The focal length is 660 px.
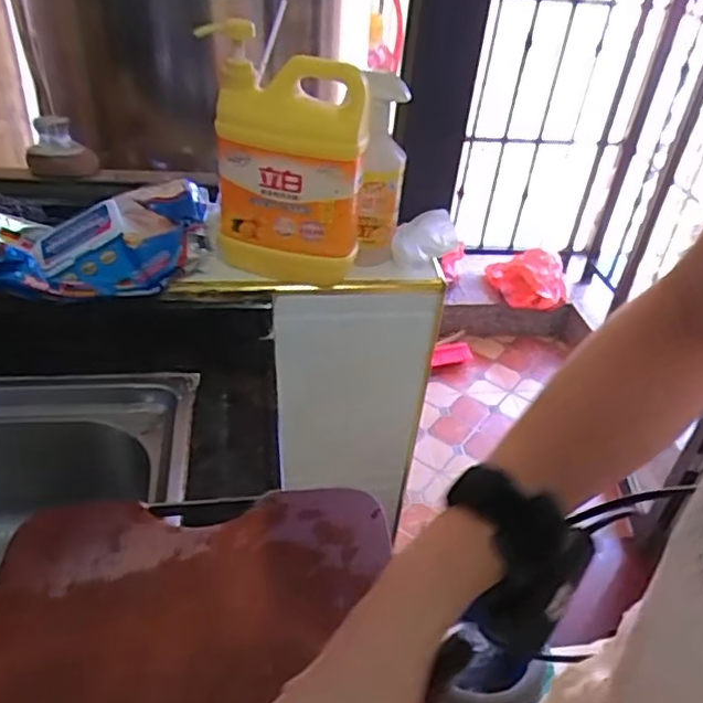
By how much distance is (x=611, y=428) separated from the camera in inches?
12.33

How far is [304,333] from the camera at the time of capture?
29.69 inches

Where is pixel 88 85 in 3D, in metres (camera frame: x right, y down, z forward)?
(-0.375, -0.380, 0.936)

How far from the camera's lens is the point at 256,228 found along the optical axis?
69.1cm

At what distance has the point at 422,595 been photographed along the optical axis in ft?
0.956

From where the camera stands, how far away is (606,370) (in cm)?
32.5

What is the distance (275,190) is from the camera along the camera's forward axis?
65.7 cm

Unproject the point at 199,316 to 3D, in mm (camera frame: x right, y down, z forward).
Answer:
(-163, -38, 706)

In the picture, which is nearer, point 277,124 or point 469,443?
point 277,124

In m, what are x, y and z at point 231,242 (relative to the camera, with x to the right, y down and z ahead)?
(-0.131, -0.119, 0.714)

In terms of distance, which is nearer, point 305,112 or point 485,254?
point 305,112

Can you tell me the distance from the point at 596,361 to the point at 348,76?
424 mm

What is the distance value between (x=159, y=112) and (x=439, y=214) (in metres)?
0.514

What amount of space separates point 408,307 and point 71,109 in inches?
23.57

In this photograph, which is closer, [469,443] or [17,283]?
[17,283]

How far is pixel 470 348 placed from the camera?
2.160 meters

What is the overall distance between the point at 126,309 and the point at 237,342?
0.400 ft

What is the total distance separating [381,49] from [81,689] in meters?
1.669

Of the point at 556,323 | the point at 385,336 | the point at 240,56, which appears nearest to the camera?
the point at 240,56

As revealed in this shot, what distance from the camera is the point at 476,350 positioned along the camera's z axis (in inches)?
89.29

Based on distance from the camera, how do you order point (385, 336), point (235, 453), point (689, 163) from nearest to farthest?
point (235, 453) < point (385, 336) < point (689, 163)

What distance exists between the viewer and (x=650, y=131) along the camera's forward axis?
2.060m

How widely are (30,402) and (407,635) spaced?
50.6cm
